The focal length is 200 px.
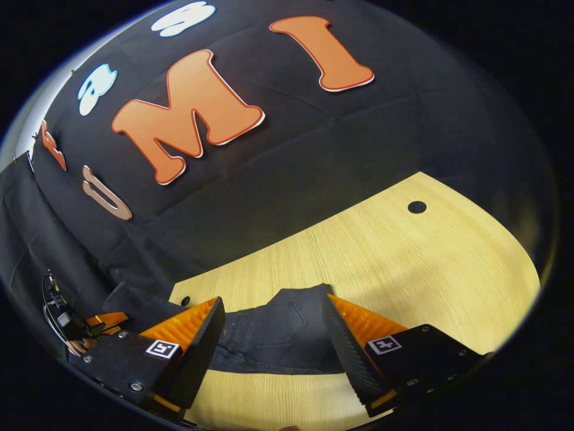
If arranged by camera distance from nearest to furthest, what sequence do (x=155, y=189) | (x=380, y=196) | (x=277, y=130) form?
(x=277, y=130), (x=155, y=189), (x=380, y=196)

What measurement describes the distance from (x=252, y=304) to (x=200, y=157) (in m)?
0.46

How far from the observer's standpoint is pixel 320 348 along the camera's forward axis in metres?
0.25

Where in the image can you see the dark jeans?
(278, 329)

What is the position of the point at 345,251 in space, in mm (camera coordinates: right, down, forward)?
(152, 101, 465)

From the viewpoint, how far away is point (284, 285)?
469 millimetres

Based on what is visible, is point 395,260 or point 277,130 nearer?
point 395,260

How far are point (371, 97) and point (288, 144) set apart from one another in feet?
0.89

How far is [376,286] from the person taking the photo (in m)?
0.34

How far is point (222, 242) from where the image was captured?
0.62 metres

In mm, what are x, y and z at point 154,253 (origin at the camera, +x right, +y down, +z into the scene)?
(-557, 182, 655)

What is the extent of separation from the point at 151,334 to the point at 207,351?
0.04 meters

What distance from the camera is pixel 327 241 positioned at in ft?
1.73

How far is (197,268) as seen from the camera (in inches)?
27.86

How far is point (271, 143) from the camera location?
426 millimetres

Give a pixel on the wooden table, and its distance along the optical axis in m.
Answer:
(422, 263), 0.315 m

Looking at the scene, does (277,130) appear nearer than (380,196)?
Yes

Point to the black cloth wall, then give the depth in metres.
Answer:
(302, 155), 0.457 metres

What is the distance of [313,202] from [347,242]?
0.548 feet

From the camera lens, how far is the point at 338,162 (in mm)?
481
